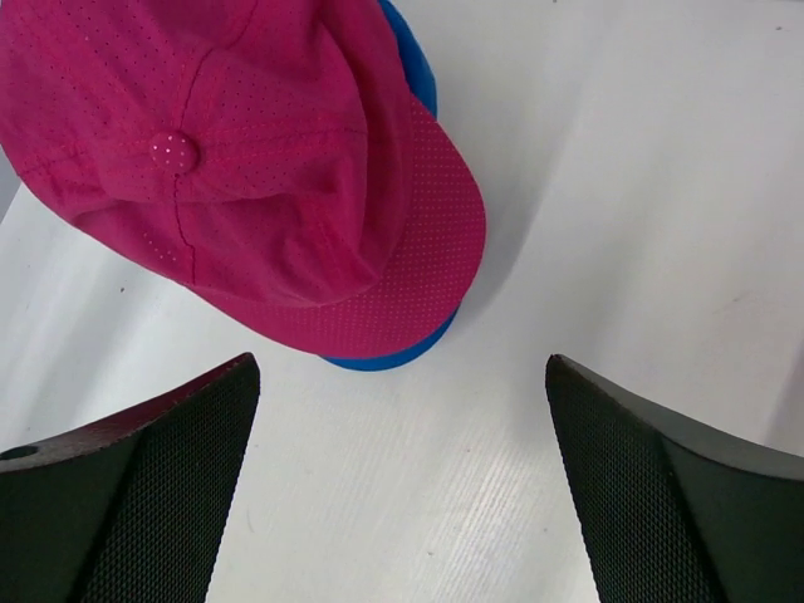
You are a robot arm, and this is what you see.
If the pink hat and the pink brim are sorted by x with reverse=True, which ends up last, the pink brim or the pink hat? The pink hat
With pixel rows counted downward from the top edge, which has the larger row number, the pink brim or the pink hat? The pink brim
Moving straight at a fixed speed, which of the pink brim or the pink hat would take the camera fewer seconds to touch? The pink hat
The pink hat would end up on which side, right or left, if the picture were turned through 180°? Right
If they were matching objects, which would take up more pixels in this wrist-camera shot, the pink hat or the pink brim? The pink hat
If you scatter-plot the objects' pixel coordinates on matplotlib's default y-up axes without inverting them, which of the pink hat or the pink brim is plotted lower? The pink hat
